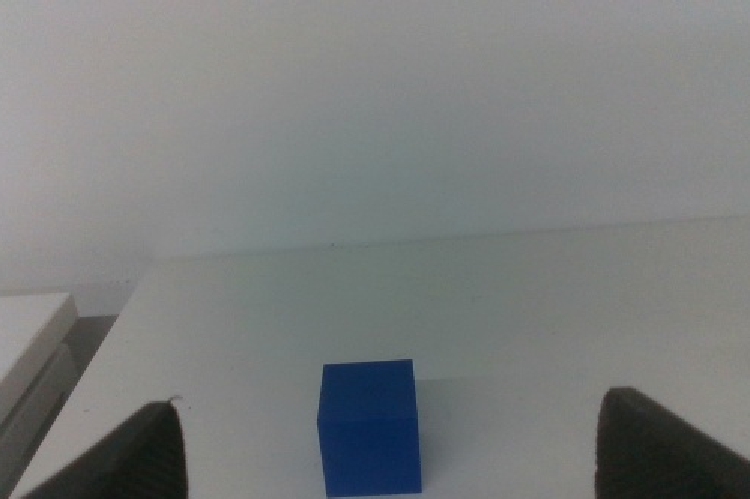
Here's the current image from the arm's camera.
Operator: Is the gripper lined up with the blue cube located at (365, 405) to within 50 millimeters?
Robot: No.
